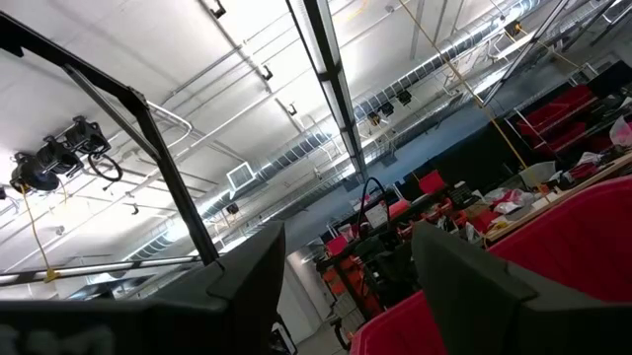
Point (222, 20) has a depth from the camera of 8 ft.
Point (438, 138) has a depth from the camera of 16 ft.
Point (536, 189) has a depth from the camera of 8 ft.
